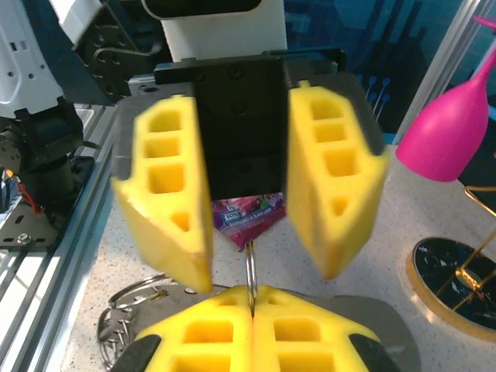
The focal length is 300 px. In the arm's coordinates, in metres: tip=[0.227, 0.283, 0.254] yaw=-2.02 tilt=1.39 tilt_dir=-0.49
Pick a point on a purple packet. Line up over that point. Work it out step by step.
Purple packet: at (248, 213)
Going straight down, the gripper lands: below the picture
Offset right in the picture ≈ 0.034 m
Offset up in the picture ≈ 0.279 m
Picture right, in the arm's axes = (cos(yaw), sin(yaw)) = (cos(-2.02), sin(-2.02)) = (-0.434, -0.901)
Picture up, in the arm's axes = (-sin(yaw), cos(yaw)) = (0.901, -0.434)
Move = offset right × picture right + offset up × picture up = 0.034 × (-0.434, -0.901) + 0.279 × (0.901, -0.434) = (0.237, -0.152) m
New position = tip + move = (0.227, 0.283) + (0.237, -0.152) = (0.464, 0.131) m
Length of the move = √(0.237² + (-0.152)²) = 0.282 m
Lined up to begin with (within 0.02 m)? 0.282 ≥ 0.02, so no
